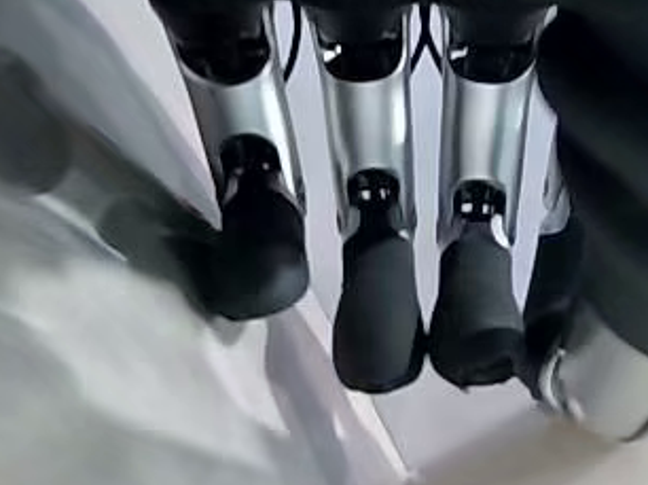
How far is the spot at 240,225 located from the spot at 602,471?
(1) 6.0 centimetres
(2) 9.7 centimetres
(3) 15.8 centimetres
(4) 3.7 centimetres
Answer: (2)
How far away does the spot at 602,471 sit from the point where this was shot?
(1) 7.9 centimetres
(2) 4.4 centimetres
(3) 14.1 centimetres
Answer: (3)
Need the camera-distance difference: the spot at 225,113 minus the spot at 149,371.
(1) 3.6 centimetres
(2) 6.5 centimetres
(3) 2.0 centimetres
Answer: (1)
